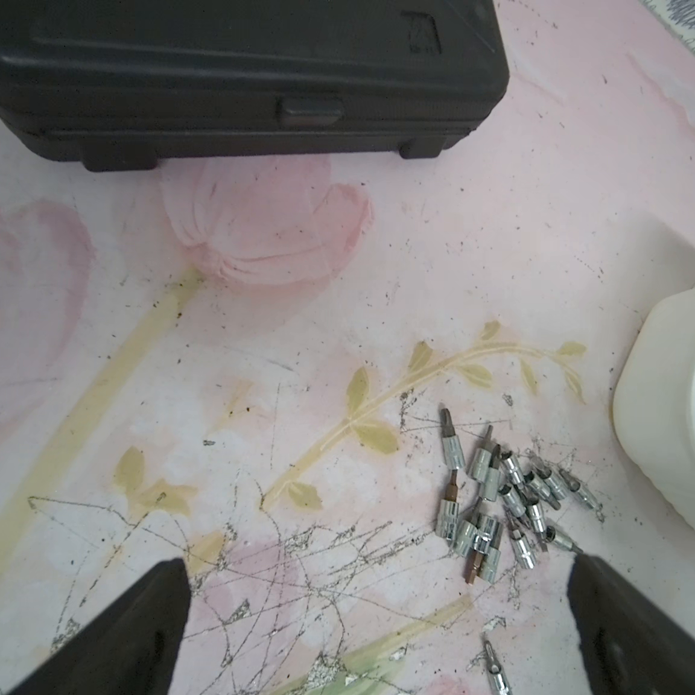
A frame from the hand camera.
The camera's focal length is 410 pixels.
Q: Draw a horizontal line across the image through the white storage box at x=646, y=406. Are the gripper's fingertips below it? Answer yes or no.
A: Yes.
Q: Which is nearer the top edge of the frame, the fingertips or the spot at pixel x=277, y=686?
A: The fingertips are nearer the top of the frame than the spot at pixel x=277, y=686.
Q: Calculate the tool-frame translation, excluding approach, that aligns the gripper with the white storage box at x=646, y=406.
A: The in-plane displacement from the gripper axis to the white storage box at x=646, y=406 amounts to 18.1 cm to the right and 6.7 cm down.
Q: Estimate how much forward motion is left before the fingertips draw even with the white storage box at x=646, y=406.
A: Moving straight along its axis, the tool tip reaches the level of the white storage box after 16.8 cm.
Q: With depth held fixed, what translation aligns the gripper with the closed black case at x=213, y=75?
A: The alignment correction needed for the closed black case in the gripper's frame is 6.2 cm to the left and 10.6 cm up.
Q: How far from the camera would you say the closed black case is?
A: From the viewpoint of this photo, the closed black case is 15.4 cm away.
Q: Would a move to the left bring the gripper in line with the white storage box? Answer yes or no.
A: No
